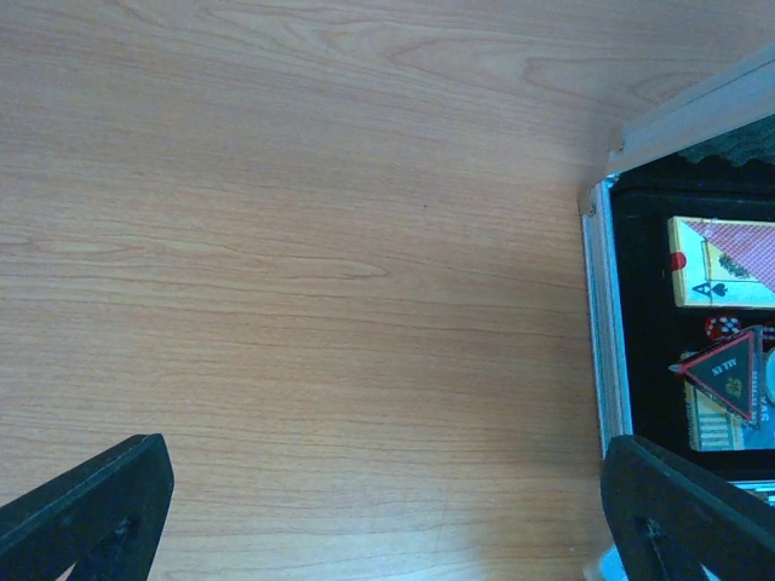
How far does the silver case at (595,303) sit from the gripper fingertips? Reply in plain English.
Distance from the fingertips to the silver case at (595,303): 28.2 cm.
How far should the hand move laterally to line up with the blue-yellow deck at (711,423)? Answer in a sentence.
To line the gripper up with the blue-yellow deck at (711,423), it needs to move 21.6 cm to the right.
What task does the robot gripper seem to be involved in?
It seems to be packing or unpacking game pieces from a case.
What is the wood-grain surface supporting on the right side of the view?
An open silver-edged case is resting on the wood-grain surface.
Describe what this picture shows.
A gripper's two dark fingers hover over a wood-grain table, with an open silver-edged case at the right holding card decks, a red die and a black triangular piece marked "ALL IN".
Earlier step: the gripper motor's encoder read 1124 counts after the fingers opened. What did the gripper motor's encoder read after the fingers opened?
1124 counts
Does the black triangle at (730,375) lie on the left-hand or right-hand side of the gripper? Answer in a sentence.
The lateral correction needed for the black triangle at (730,375) is to the right.
